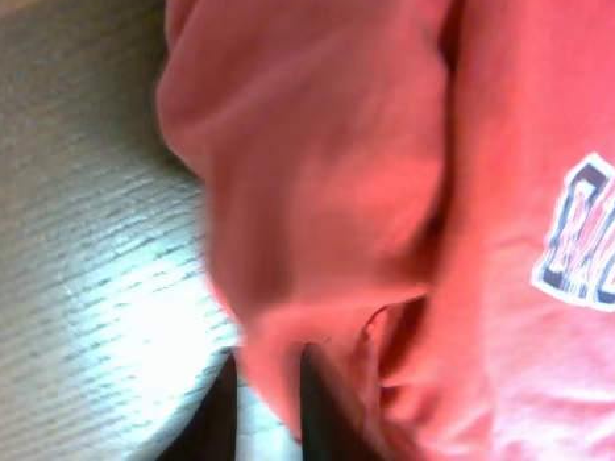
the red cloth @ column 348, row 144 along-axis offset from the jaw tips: 1.7 inches
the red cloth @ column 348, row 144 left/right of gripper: Right
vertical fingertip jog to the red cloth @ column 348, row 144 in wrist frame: Up: 1.7 inches
